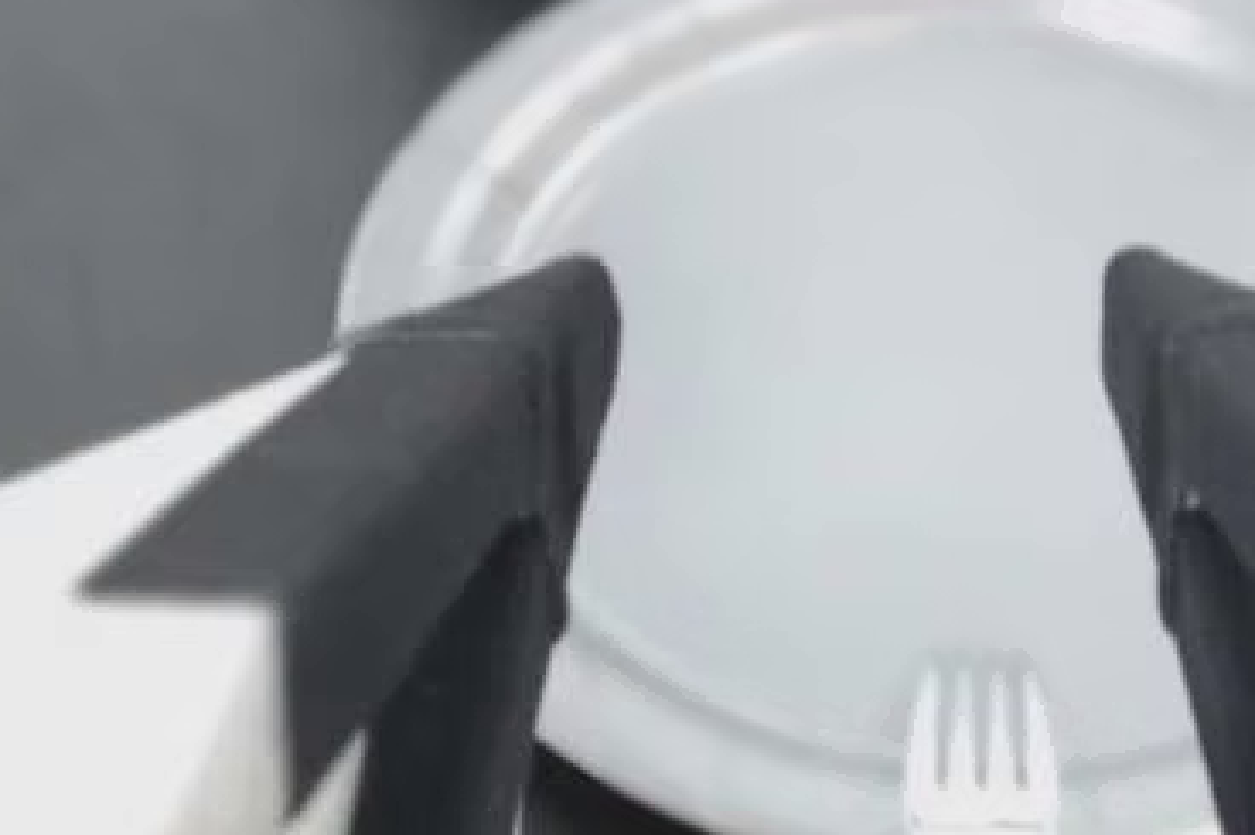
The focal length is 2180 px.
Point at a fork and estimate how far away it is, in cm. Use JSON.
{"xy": [980, 788], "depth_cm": 37.6}
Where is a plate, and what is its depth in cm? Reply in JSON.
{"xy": [861, 144], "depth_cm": 50.1}
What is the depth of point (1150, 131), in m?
0.51
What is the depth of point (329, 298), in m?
0.47
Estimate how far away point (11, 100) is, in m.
0.52
